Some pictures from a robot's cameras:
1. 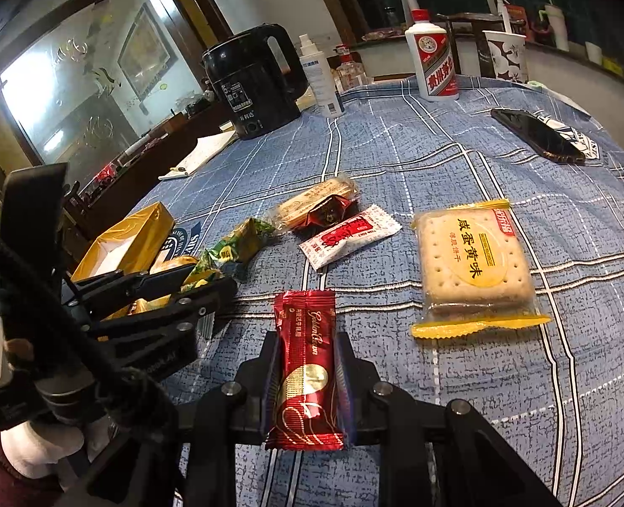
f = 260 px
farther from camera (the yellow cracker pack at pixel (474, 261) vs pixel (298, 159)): pixel (298, 159)
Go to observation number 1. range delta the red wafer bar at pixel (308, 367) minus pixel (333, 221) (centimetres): -10.6
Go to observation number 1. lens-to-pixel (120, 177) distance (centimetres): 109.9
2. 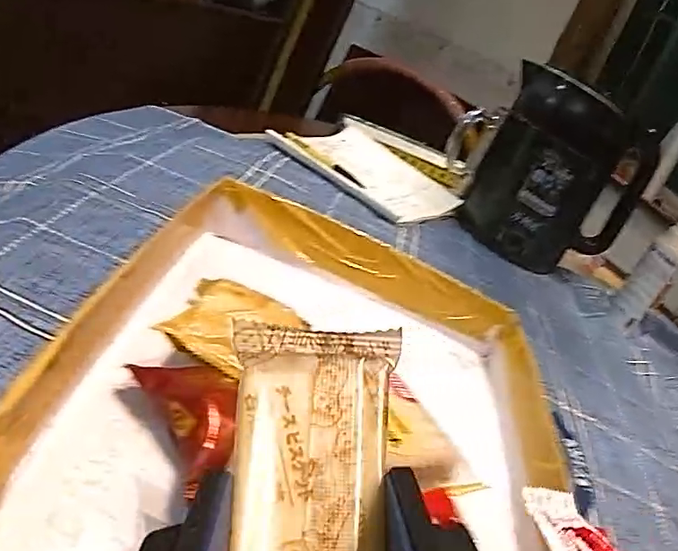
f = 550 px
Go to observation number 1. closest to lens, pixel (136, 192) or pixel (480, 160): pixel (480, 160)
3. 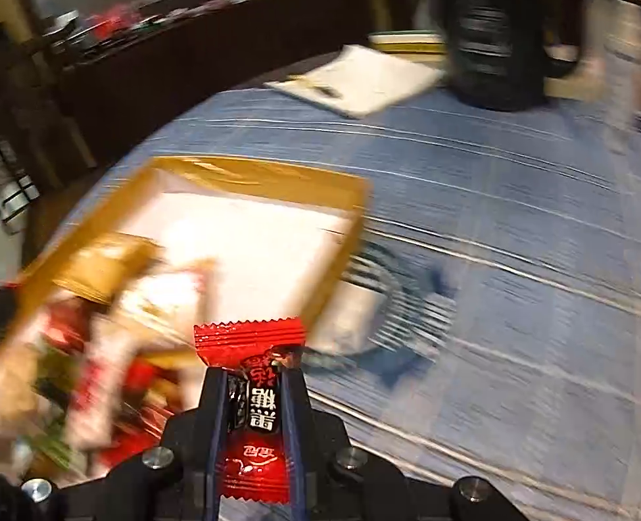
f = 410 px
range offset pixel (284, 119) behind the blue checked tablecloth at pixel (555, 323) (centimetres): 26.2
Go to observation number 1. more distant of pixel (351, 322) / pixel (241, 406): pixel (351, 322)
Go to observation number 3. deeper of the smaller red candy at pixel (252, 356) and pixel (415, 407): pixel (415, 407)
